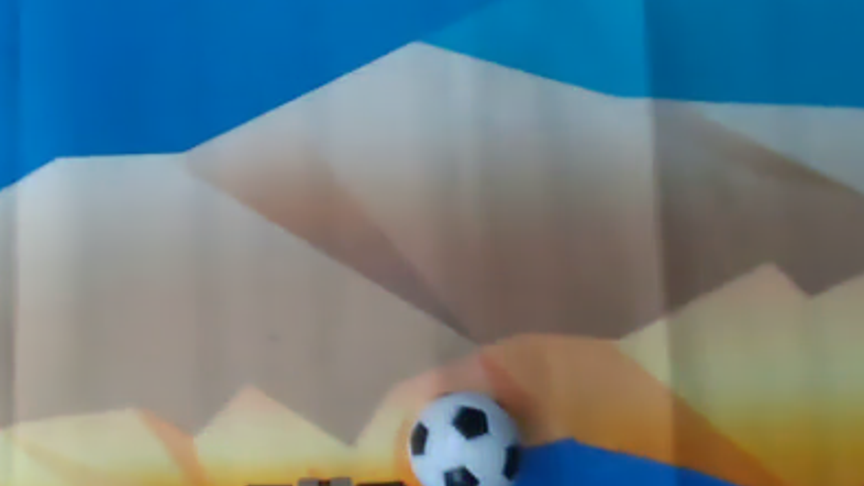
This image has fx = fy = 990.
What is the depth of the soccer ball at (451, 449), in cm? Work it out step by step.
Real size: about 3.3 cm
Edges: (410, 449), (519, 449)
Apparent size = 519 - 410 = 109 px
Depth = focal length * real size / apparent size = 990 * 3.3 / 109 = 30.0 cm
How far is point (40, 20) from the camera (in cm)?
34.2
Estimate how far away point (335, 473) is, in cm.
32.9
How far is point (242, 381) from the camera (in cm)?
33.1
